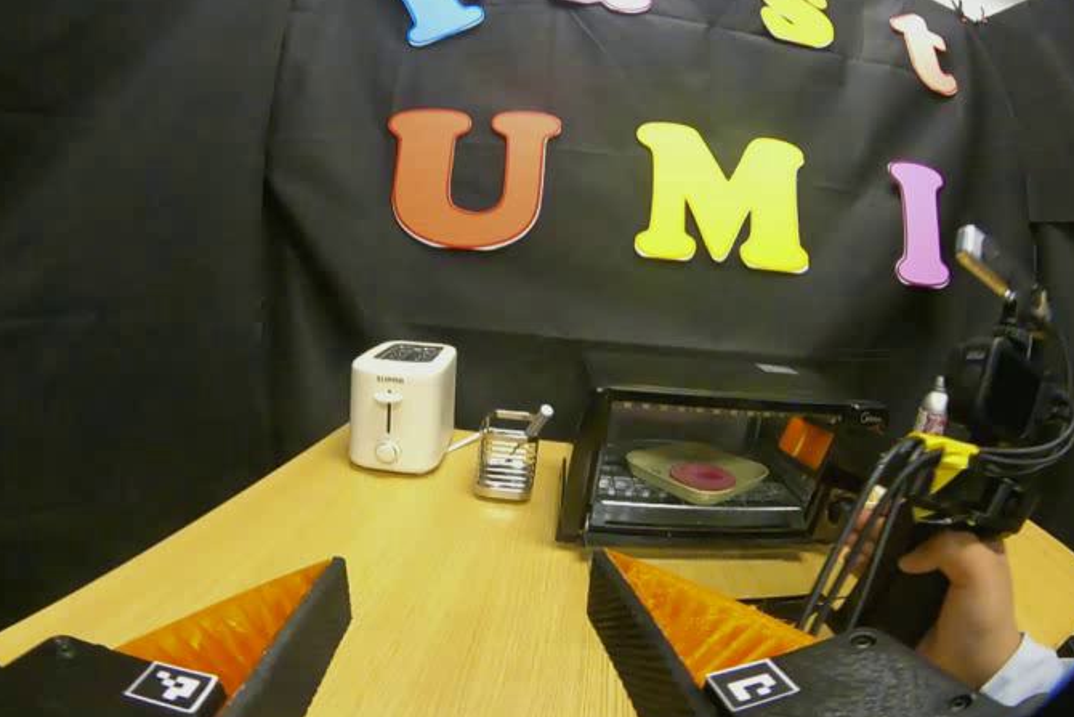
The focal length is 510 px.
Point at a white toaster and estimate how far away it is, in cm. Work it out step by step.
Position in the image: (404, 372)
Endpoints: (351, 404), (452, 408)
Size in pixels = sqrt((452 - 351)**2 + (408 - 404)**2) = 101 px
Physical size ~ 12.6 cm
Distance from the camera = focal length * physical size / size in pixels = 510 * 12.6 / 101 = 63.6 cm
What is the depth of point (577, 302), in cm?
84.5
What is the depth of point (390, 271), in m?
0.892
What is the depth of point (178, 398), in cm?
75.1
